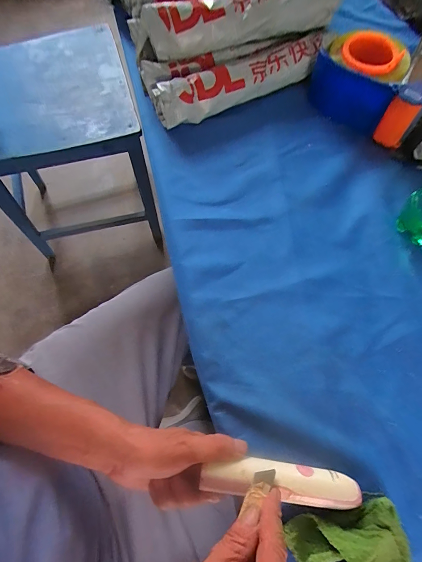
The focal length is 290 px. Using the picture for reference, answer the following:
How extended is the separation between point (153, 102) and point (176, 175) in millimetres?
108

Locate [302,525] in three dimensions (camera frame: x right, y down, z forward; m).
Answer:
(0.084, 0.223, 0.238)

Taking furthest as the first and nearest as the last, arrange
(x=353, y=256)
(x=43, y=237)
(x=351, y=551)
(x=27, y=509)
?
1. (x=43, y=237)
2. (x=353, y=256)
3. (x=27, y=509)
4. (x=351, y=551)

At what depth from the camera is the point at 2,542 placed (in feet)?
0.71

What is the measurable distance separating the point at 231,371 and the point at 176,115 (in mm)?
345

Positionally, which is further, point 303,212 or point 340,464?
point 303,212

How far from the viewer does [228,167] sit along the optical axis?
416 mm

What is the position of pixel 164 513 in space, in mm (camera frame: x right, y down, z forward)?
(-57, 288, 324)

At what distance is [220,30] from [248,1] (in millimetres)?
47

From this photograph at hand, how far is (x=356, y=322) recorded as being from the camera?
325mm

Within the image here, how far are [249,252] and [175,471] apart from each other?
25.2 centimetres

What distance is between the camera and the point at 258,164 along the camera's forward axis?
41.6 centimetres

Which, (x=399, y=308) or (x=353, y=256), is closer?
(x=399, y=308)

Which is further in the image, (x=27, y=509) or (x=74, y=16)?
(x=74, y=16)

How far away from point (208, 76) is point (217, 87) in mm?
18

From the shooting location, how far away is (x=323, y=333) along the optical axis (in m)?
0.32

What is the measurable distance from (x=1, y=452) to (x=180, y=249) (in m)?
0.28

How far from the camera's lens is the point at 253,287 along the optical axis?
34.6cm

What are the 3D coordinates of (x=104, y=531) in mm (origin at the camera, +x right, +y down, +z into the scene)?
(-119, 280, 290)

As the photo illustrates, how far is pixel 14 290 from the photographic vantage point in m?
1.04

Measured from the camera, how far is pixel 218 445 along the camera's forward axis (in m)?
0.24

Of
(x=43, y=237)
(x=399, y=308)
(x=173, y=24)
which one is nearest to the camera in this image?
(x=399, y=308)

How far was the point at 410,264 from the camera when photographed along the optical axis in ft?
1.14
